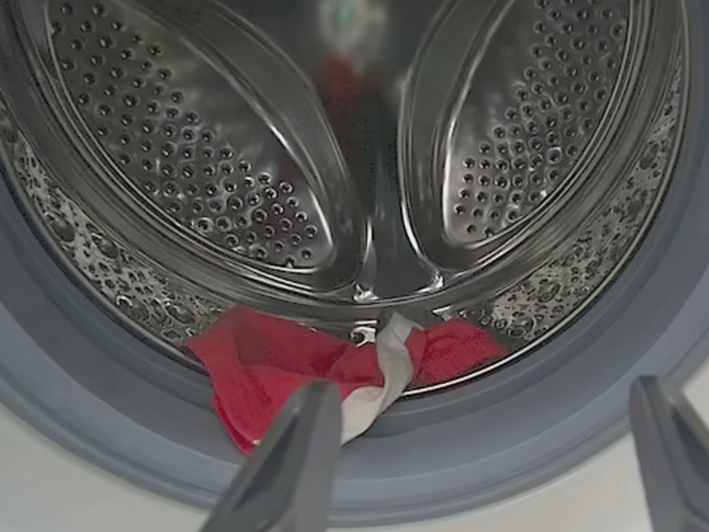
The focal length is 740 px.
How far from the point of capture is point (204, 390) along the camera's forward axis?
13.36 inches

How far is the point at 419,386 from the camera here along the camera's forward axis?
1.145 feet

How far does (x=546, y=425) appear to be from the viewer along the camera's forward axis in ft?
1.011

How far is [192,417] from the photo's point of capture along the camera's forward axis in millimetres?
323

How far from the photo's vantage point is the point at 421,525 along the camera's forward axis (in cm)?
33.0

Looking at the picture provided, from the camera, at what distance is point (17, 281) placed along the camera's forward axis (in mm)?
296

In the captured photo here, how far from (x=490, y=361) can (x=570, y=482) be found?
0.066 m

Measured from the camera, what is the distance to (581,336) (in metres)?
0.305

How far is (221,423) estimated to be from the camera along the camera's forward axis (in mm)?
326

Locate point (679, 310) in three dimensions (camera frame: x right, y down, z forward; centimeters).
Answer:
(12.7, 1.7, 27.7)

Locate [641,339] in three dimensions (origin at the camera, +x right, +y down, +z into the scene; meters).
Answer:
(0.116, 0.030, 0.288)

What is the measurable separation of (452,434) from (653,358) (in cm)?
9.2

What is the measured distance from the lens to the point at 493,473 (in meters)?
0.319

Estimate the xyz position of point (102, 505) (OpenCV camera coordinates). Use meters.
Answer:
(-0.103, 0.099, 0.317)
